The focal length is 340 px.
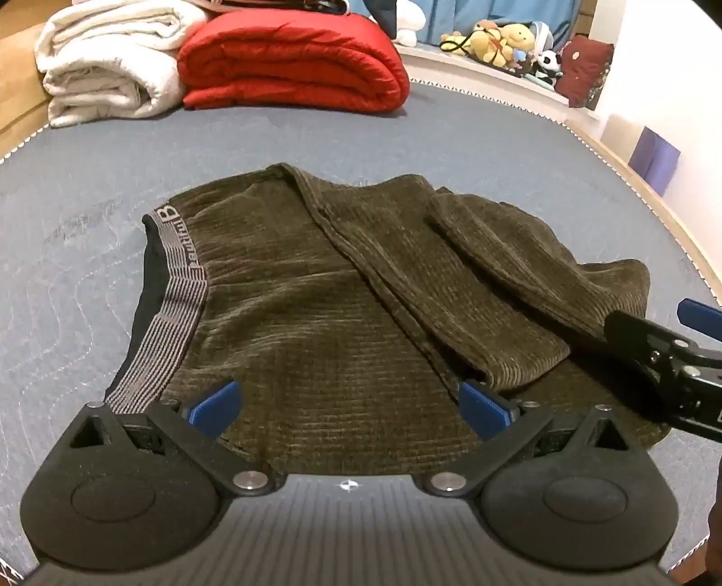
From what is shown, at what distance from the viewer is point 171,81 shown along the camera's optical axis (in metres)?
0.620

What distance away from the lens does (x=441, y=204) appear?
368 mm

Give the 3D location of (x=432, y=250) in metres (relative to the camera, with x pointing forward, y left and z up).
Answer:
(0.346, -0.085, 0.053)

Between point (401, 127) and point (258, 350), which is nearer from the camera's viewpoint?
point (258, 350)

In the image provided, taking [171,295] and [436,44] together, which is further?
[436,44]

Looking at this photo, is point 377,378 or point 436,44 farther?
point 436,44

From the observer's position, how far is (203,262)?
0.323 m

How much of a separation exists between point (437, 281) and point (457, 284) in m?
0.023

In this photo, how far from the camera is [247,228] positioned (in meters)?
0.362

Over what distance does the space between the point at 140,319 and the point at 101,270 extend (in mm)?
134

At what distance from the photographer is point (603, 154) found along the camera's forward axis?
0.913 metres

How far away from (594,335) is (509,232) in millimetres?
177

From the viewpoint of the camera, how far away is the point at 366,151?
0.580 metres

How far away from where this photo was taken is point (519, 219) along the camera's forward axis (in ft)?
1.327

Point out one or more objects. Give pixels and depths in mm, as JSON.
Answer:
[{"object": "grey-blue mattress", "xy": [90, 180], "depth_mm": 449}]

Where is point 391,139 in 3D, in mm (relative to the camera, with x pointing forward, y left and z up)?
(638, -81, 335)

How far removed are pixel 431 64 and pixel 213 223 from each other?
1173 mm

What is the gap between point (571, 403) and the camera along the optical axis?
10.35 inches
